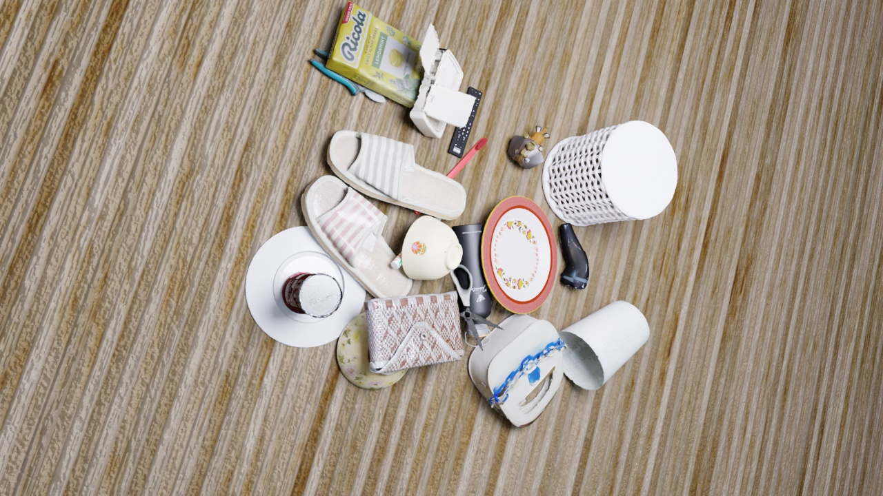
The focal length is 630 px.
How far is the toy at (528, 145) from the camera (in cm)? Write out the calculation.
Opposite edges: (536, 125), (536, 166)
Physical size across the line of sight ≈ 8.2 cm
Size in the image = 166 − 125 = 41 px
Depth = focal length × physical size / size in the image = 630 × 8.2 / 41 = 126.0 cm
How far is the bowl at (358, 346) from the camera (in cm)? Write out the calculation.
Opposite edges: (348, 323), (391, 385)
Physical size across the line of sight ≈ 13.4 cm
Size in the image = √((391 − 348)² + (385 − 323)²) = 75 px
Depth = focal length × physical size / size in the image = 630 × 13.4 / 75 = 112.6 cm
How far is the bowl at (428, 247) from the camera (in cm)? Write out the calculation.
Opposite edges: (431, 216), (431, 280)
Physical size across the line of sight ≈ 11.3 cm
Size in the image = 280 − 216 = 64 px
Depth = focal length × physical size / size in the image = 630 × 11.3 / 64 = 111.2 cm
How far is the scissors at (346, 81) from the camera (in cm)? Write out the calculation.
Opposite edges: (312, 50), (380, 103)
Physical size across the line of sight ≈ 15.2 cm
Size in the image = √((380 − 312)² + (103 − 50)²) = 86 px
Depth = focal length × physical size / size in the image = 630 × 15.2 / 86 = 111.3 cm
